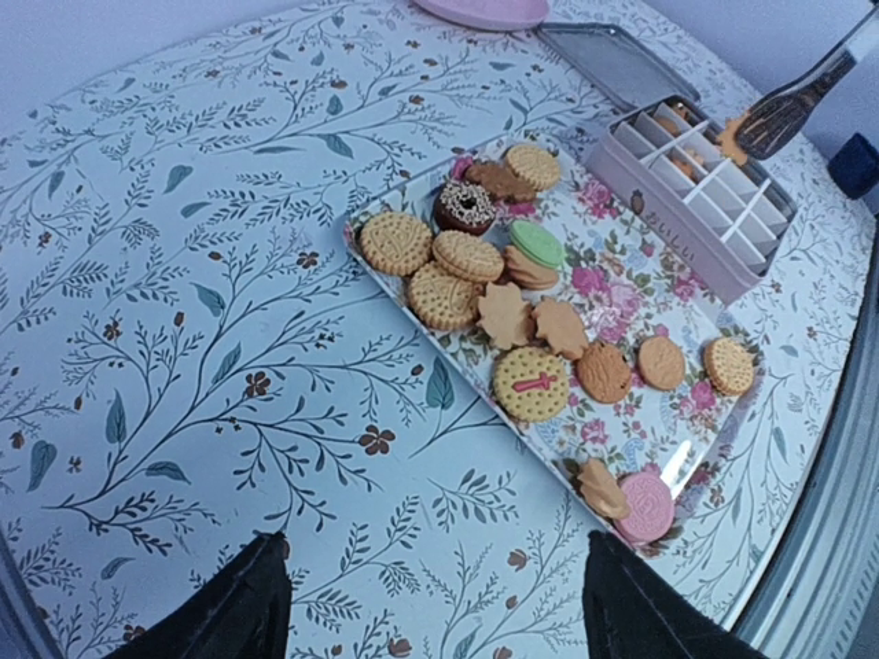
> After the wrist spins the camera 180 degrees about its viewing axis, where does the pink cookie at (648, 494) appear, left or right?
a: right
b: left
b
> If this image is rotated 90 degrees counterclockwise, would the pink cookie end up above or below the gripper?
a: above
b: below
a
